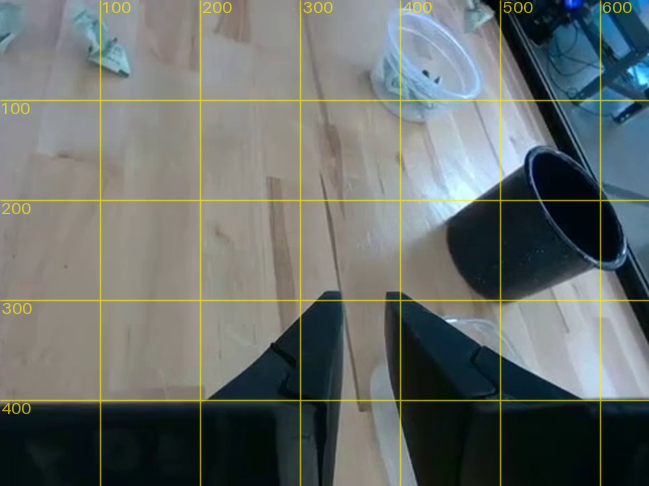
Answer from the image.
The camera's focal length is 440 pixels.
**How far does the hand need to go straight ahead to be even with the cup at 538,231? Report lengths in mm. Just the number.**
178

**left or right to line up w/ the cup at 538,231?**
right

